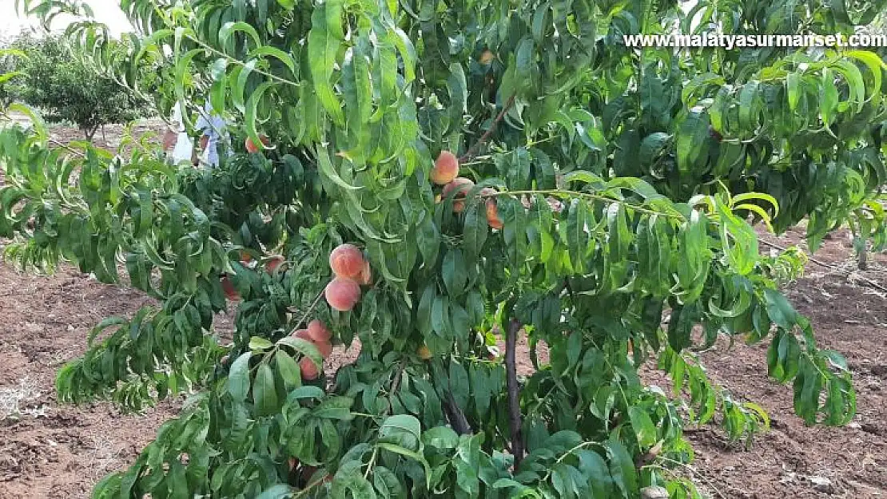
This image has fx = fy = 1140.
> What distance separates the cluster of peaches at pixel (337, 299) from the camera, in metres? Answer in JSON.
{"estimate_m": 2.21}
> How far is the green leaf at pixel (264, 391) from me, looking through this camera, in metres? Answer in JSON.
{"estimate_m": 2.06}
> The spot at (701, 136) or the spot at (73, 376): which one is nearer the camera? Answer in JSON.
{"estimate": "spot at (701, 136)"}
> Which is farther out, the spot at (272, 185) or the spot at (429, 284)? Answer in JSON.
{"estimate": "spot at (272, 185)"}
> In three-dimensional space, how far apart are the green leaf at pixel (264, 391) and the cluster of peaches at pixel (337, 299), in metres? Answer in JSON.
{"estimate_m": 0.25}
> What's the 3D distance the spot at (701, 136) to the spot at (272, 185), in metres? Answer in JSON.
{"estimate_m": 0.99}
